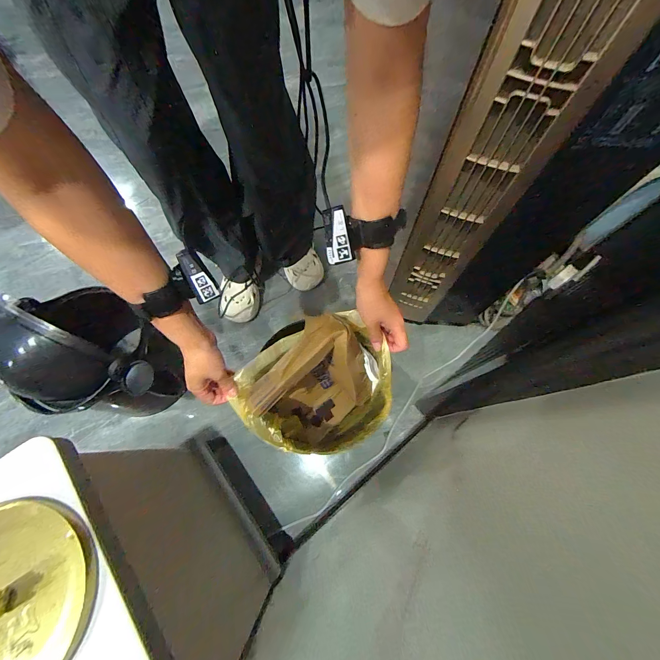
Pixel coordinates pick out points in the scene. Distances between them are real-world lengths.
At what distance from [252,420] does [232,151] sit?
0.46 metres

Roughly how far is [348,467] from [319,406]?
0.770ft

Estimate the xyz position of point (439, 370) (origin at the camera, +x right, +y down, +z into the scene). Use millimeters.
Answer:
(300, 111, 821)

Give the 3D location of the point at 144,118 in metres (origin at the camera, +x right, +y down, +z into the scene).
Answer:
(-0.256, -0.292, 0.415)

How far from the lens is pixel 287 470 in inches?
29.46

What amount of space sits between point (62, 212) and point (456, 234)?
501 mm

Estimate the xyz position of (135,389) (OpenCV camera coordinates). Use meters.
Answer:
(-0.345, 0.106, 0.533)

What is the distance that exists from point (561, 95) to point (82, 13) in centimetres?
52.4

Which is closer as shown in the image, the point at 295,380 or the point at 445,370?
the point at 295,380

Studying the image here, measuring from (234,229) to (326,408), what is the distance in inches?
17.54

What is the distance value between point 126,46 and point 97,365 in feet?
1.88

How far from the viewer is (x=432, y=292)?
2.187 feet

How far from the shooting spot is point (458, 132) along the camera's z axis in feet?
1.18

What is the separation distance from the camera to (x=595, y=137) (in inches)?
12.74

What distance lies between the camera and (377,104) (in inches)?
11.63

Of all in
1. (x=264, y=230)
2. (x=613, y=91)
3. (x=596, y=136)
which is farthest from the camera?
(x=264, y=230)

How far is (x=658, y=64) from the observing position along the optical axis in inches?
10.23

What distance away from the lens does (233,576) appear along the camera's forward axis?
49.2cm

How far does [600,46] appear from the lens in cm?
25.3

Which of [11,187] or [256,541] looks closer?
[11,187]

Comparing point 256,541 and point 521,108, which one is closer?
point 521,108

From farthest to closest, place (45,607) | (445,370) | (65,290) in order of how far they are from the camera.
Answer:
(65,290) > (445,370) > (45,607)

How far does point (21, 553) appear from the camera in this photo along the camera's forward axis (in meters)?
0.26
